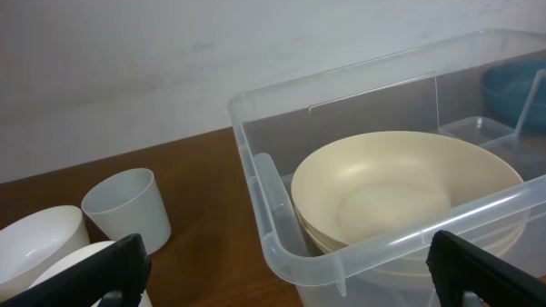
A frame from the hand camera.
> How far from the tips of my gripper is the white bowl at (41, 238)?
A) 42.7 centimeters
B) 74.7 centimeters
A
> Give me the depth of the white plastic cup at (120, 212).
A) 29.4 centimeters
B) 60.2 centimeters
A
> lateral delta fingertips to the white plastic cup at (120, 212)
A) right: 17.2 centimeters
B) left: 17.2 centimeters
B
